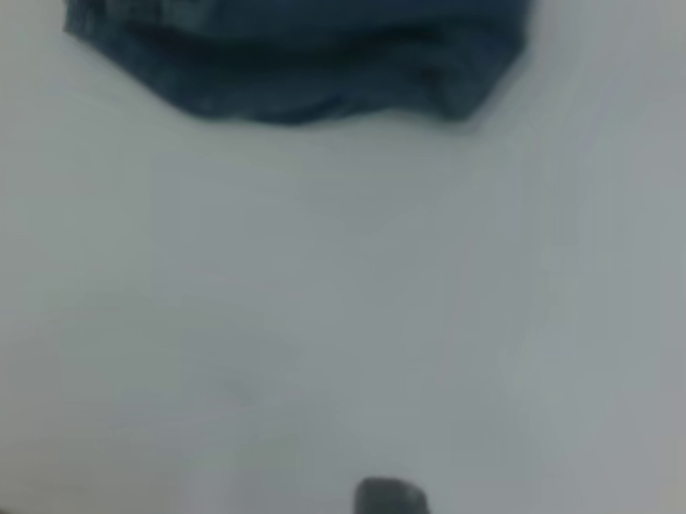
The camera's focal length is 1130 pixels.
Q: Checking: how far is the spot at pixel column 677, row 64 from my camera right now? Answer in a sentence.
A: The spot at pixel column 677, row 64 has a depth from the camera of 576 mm.
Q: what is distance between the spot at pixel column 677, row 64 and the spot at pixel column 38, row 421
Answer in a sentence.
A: A straight line from the spot at pixel column 677, row 64 to the spot at pixel column 38, row 421 would be 375 mm long.
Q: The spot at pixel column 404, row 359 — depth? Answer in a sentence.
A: Looking through the camera, the spot at pixel column 404, row 359 is about 562 mm away.
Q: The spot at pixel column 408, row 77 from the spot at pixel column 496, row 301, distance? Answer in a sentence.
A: Measured point to point, the spot at pixel column 408, row 77 and the spot at pixel column 496, row 301 are 126 mm apart.
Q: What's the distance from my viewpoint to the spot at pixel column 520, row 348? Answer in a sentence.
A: The z-distance from the camera to the spot at pixel column 520, row 348 is 551 mm.
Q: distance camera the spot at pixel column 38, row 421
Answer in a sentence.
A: From the lens, the spot at pixel column 38, row 421 is about 598 mm away.
